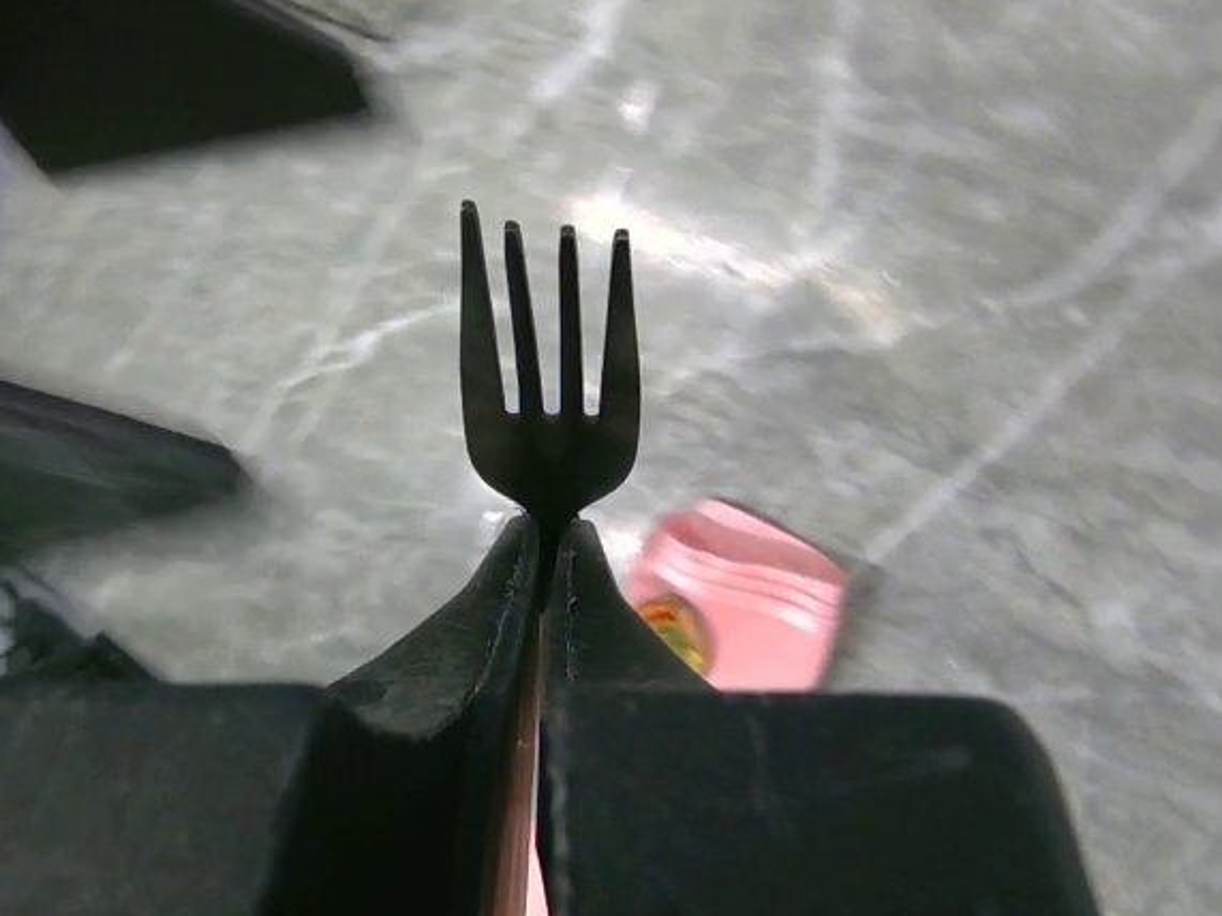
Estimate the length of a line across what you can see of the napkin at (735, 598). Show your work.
True span ~ 8.4 cm
Opposite edges: (643, 549), (834, 651)
Apparent span = sqrt((834 - 643)**2 + (651 - 549)**2) = 217 px
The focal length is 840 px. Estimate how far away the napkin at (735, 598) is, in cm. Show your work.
Distance = focal length * true span / apparent span = 840 * 8.4 / 217 = 32.5 cm
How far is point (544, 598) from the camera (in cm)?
11.4
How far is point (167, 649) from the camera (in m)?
0.542
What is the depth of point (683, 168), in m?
0.372
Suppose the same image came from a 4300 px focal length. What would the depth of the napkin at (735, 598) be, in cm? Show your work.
Distance = focal length * true span / apparent span = 4300 * 8.4 / 217 = 166.5 cm
